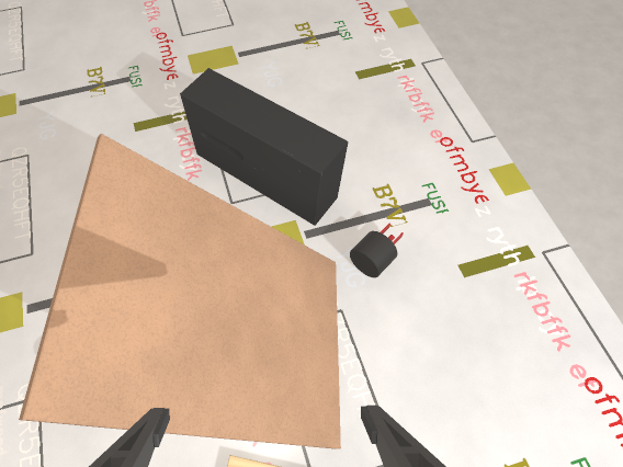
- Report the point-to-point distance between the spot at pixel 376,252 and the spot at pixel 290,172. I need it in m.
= 0.09
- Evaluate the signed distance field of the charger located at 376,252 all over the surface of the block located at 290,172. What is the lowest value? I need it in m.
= 0.04
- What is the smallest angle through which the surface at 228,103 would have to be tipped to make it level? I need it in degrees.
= 0
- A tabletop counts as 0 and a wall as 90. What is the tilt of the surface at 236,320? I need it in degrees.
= 47
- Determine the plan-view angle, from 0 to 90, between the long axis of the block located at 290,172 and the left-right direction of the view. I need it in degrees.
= 34
